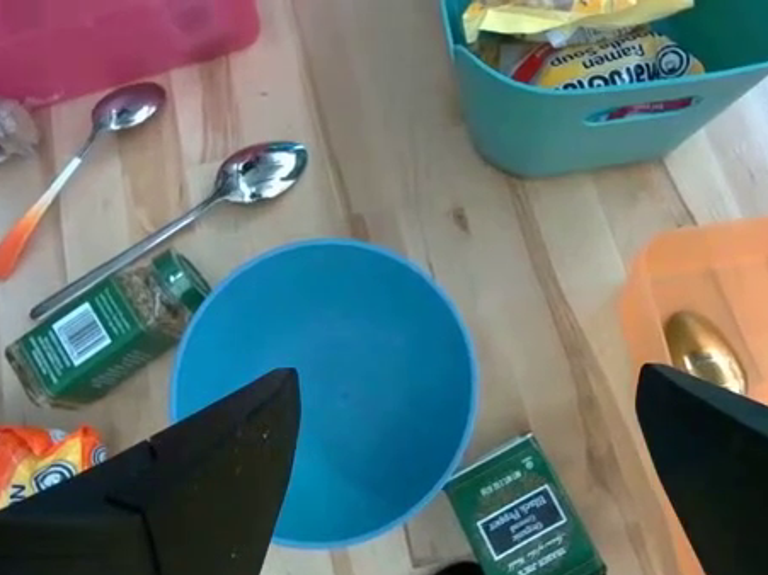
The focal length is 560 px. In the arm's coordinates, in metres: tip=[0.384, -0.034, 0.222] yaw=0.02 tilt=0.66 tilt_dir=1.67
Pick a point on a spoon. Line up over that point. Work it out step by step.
Spoon: at (123, 109)
Where the gripper would land: (473, 447)
Gap right in the image: about -0.235 m
Gap up in the image: about 0.223 m
Image right, in the arm's axes = (cos(yaw), sin(yaw)) = (cos(0.02), sin(0.02)) = (1.000, 0.020)
Image up, in the arm's axes = (-sin(yaw), cos(yaw)) = (-0.020, 1.000)
Move = gap right * image right + gap up * image up = -0.235 * (1.000, 0.020) + 0.223 * (-0.020, 1.000) = (-0.239, 0.218) m
Goal = tip + move = (0.384, -0.034) + (-0.239, 0.218) = (0.145, 0.184) m
Distance to move = sqrt((-0.239)^2 + 0.218^2) = 0.323 m
Lined up to begin with (within 0.02 m)? 0.323 >= 0.02, so no
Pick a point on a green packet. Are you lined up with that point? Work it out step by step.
Green packet: at (544, 567)
Where the gripper would land: (473, 447)
Gap right in the image: about 0.035 m
Gap up in the image: about -0.062 m
Image right, in the arm's axes = (cos(yaw), sin(yaw)) = (cos(0.02), sin(0.02)) = (1.000, 0.020)
Image up, in the arm's axes = (-sin(yaw), cos(yaw)) = (-0.020, 1.000)
Move = gap right * image right + gap up * image up = 0.035 * (1.000, 0.020) + (-0.062) * (-0.020, 1.000) = (0.036, -0.061) m
Goal = tip + move = (0.384, -0.034) + (0.036, -0.061) = (0.420, -0.095) m
Distance to move = sqrt(0.036^2 + (-0.061)^2) = 0.071 m
Lined up (within 0.02 m)? 0.071 >= 0.02, so no
